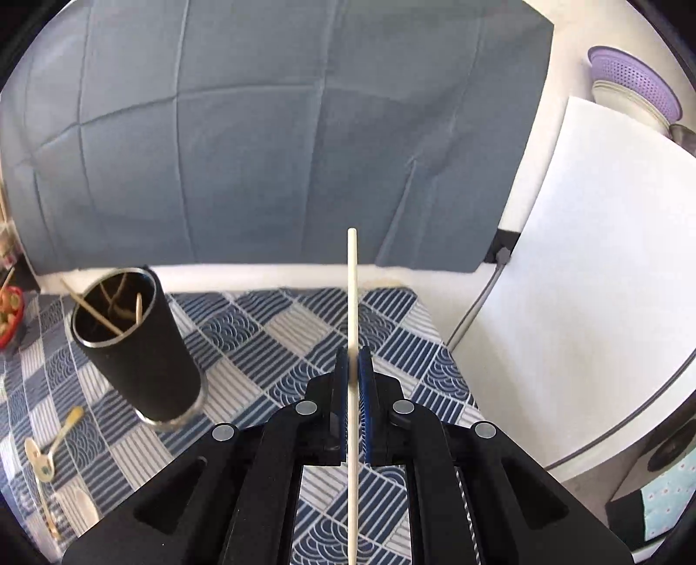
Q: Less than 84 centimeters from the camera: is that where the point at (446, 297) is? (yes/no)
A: yes
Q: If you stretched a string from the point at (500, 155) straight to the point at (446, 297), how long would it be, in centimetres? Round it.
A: about 35 centimeters
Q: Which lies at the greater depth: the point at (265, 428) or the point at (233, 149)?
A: the point at (233, 149)
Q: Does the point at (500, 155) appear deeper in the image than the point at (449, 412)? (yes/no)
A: yes
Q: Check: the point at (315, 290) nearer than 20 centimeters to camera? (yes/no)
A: no
